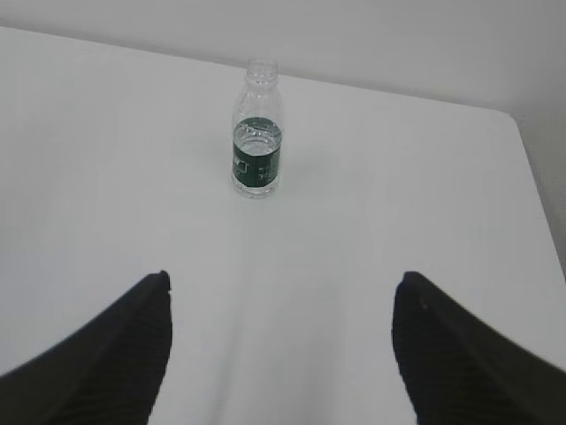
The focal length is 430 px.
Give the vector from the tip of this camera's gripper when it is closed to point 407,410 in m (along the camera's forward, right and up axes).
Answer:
(0.272, 0.111, -0.167)

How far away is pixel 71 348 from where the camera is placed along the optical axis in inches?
3.16

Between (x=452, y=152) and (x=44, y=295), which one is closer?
(x=44, y=295)

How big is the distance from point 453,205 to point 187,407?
38.8 cm

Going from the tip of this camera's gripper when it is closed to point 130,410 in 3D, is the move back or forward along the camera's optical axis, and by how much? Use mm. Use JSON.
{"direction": "back", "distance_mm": 30}

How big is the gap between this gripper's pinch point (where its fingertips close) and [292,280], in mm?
350

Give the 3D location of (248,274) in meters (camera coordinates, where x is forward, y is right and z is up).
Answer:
(0.465, -0.040, -0.083)

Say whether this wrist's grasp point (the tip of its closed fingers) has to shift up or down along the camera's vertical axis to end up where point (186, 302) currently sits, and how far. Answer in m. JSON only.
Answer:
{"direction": "down", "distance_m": 0.081}

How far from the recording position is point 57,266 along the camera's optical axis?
0.45 meters

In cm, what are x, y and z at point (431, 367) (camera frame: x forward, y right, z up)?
(9.6, 3.2, -3.7)

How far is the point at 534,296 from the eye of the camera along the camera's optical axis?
19.00 inches

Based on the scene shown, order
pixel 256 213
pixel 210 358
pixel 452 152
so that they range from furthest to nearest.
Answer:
pixel 452 152 > pixel 256 213 > pixel 210 358

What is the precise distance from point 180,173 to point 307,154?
0.558 feet

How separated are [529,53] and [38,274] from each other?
0.69 m

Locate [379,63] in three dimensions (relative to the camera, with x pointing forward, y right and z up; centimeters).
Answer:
(67.9, 14.7, 20.8)

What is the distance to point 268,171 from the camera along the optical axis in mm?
496

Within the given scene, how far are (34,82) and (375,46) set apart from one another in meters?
0.50

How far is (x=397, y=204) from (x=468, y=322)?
472 mm

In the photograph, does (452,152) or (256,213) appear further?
(452,152)

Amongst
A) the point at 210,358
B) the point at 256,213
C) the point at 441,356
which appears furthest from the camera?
the point at 256,213

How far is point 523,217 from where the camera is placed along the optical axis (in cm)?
55.5

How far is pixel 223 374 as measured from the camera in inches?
15.61

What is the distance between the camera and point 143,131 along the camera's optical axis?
1.916 feet

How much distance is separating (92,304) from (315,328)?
0.722 feet

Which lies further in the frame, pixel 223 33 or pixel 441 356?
pixel 223 33

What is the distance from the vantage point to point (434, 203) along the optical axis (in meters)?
0.56

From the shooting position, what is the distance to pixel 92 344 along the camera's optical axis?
0.266 ft
